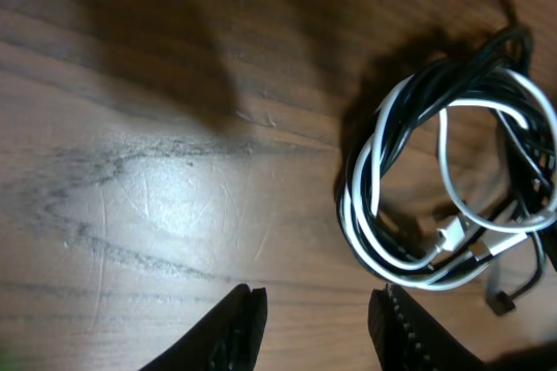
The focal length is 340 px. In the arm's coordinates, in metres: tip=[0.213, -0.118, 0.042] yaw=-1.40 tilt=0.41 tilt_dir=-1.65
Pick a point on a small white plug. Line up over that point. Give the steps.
Small white plug: at (456, 236)
Going straight down, the gripper lands at: (264, 199)
Offset right in the image ~ 0.099 m
Offset up in the image ~ -0.039 m
Image right, in the arm's axes = (cos(yaw), sin(yaw)) = (cos(-1.40), sin(-1.40)) = (0.170, -0.985)
Image up, in the arm's axes = (-sin(yaw), cos(yaw)) = (0.985, 0.170)
Move = offset right * image right + offset up * image up = 0.099 * (0.170, -0.985) + (-0.039) * (0.985, 0.170) = (-0.022, -0.104) m
New position = tip + move = (0.213, -0.118) + (-0.022, -0.104) = (0.191, -0.222) m
Distance to move = sqrt((-0.022)**2 + (-0.104)**2) = 0.106 m
Lined up before moving (within 0.02 m)? 0.106 >= 0.02, so no
